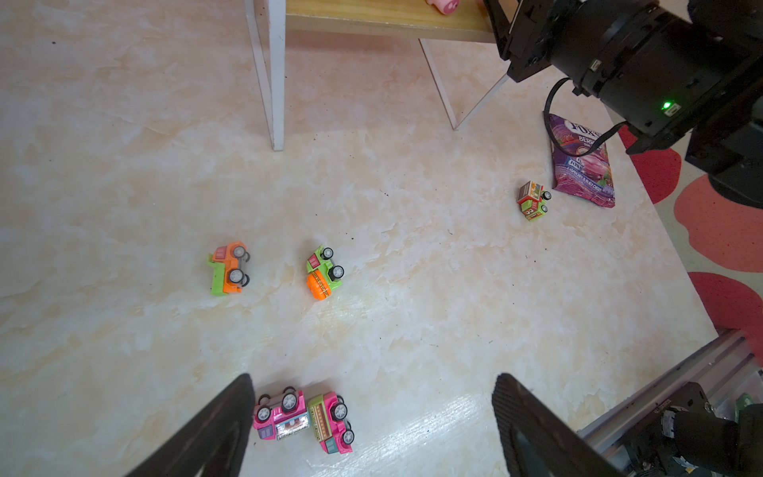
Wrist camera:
If the orange truck seen at [229, 268] had been mistakenly moved to exactly where the brown-and-green truck seen at [533, 201] is, which way would it need to go back in the image, left or right?
=> left
Between the green-and-orange truck seen at [324, 272] and the brown-and-green truck seen at [533, 201], which has the smaller pixel column number, counting from the image's left edge: the brown-and-green truck seen at [533, 201] or the green-and-orange truck seen at [324, 272]?
=> the green-and-orange truck
